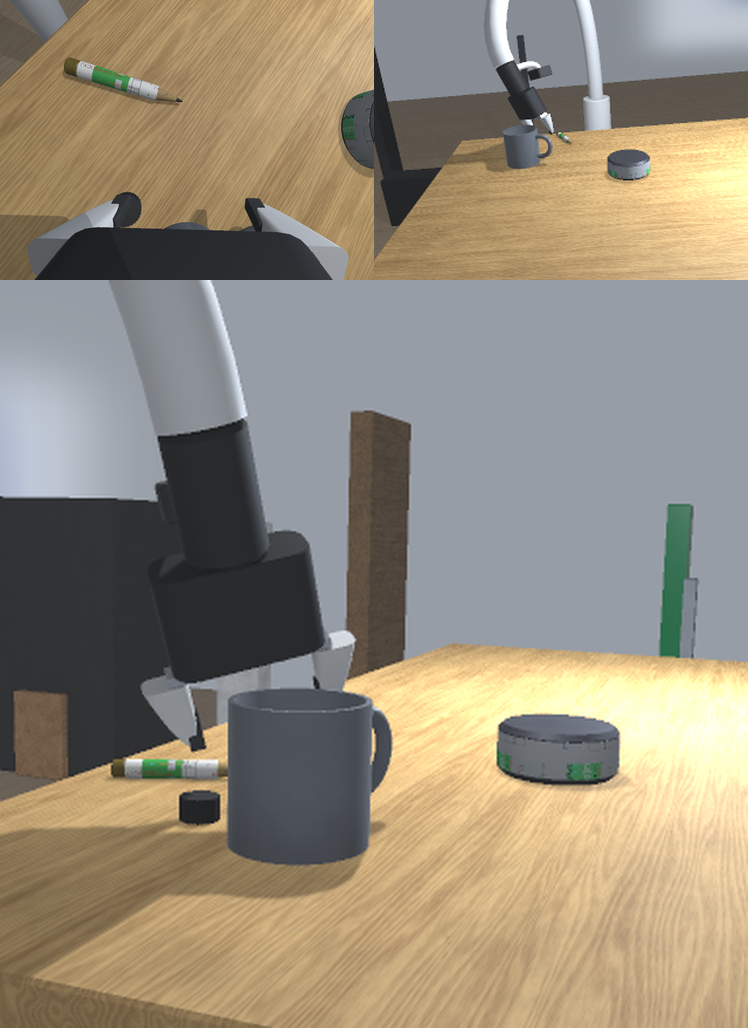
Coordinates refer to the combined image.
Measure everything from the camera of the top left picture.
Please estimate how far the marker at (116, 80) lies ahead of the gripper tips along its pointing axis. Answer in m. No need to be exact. Roughly 0.05 meters.
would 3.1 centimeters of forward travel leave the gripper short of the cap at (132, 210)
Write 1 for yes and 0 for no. 0
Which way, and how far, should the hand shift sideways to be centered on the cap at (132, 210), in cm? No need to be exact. Left: 4 centimeters.
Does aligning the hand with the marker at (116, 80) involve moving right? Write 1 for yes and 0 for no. 0
